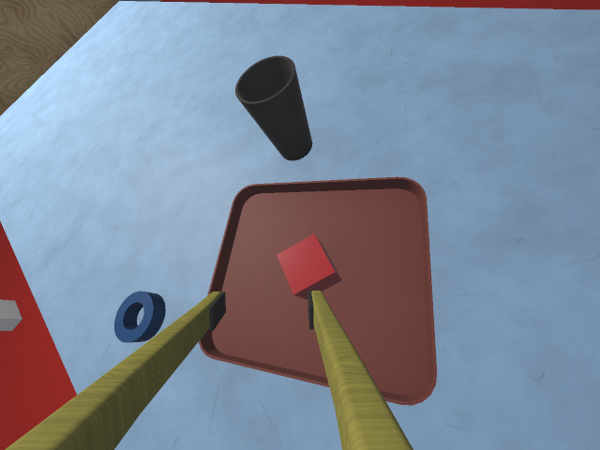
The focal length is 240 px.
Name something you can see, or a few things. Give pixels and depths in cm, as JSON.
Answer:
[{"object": "cup", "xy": [279, 108], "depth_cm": 24.5}, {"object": "tray", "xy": [366, 297], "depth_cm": 23.3}, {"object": "block", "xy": [308, 267], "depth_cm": 21.8}]

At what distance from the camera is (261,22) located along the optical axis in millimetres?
507

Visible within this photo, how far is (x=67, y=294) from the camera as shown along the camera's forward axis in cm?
36.7

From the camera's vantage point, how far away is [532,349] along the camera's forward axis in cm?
18.5

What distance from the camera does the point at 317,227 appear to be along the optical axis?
0.913 feet

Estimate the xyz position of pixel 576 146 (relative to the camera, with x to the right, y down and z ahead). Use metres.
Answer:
(0.269, -0.076, 0.231)

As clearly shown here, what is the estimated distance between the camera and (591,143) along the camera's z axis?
0.228 metres

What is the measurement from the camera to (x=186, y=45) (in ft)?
1.887

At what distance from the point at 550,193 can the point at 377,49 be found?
12.05 inches

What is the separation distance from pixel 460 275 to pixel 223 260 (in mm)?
251

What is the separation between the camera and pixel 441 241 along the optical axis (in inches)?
9.24

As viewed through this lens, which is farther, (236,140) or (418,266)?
(236,140)

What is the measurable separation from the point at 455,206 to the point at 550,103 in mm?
157

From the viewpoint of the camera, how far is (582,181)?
0.715 feet

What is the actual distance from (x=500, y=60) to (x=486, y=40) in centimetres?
4.2

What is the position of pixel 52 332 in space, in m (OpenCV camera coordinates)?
(-0.363, 0.157, 0.347)

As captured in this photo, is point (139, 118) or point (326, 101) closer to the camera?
point (326, 101)

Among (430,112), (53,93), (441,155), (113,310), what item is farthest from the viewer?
(53,93)
